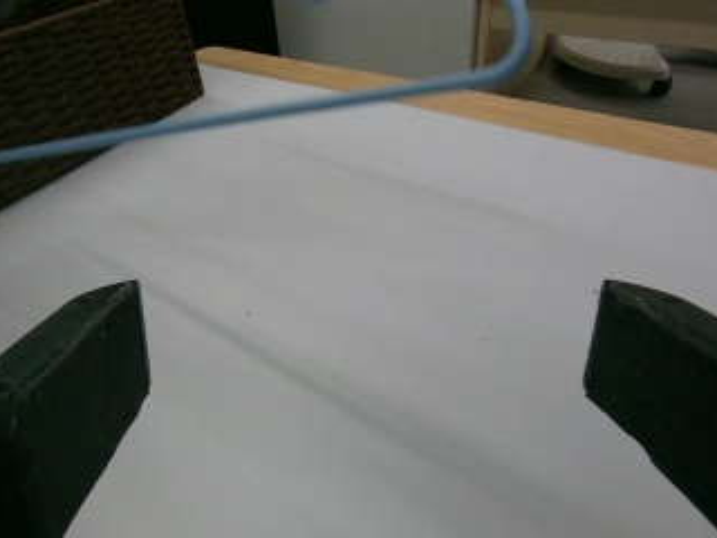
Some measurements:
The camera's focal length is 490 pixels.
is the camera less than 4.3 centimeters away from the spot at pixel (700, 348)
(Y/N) N
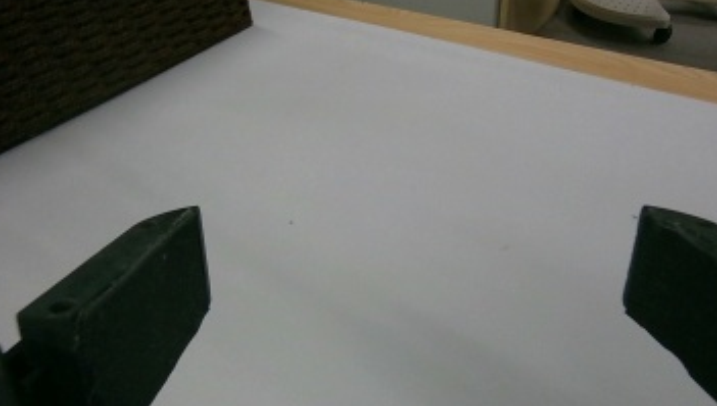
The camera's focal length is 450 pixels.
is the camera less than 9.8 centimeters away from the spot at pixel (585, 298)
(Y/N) N
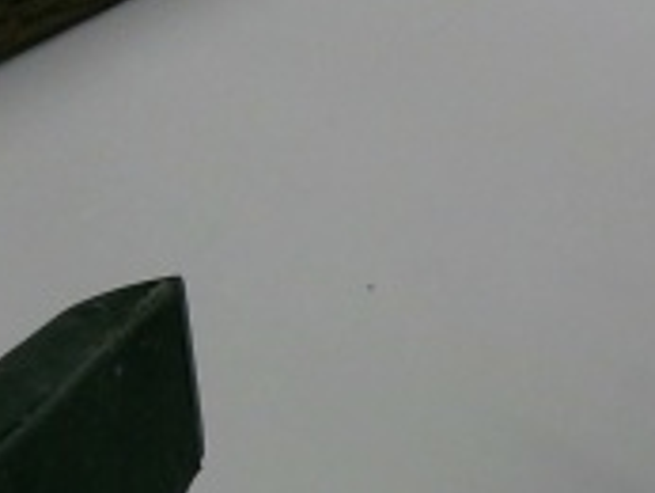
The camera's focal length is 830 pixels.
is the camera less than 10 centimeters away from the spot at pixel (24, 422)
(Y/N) Y
